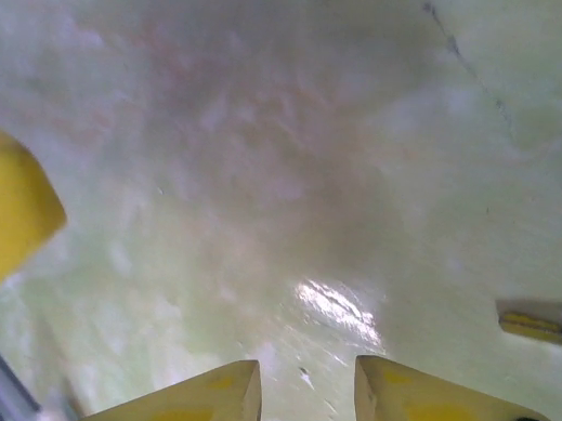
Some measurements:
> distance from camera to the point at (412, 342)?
10.9 cm.
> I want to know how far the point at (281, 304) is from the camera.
13.3 cm.
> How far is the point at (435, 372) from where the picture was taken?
10.5 cm.
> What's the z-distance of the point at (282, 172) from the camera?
13.1 cm.
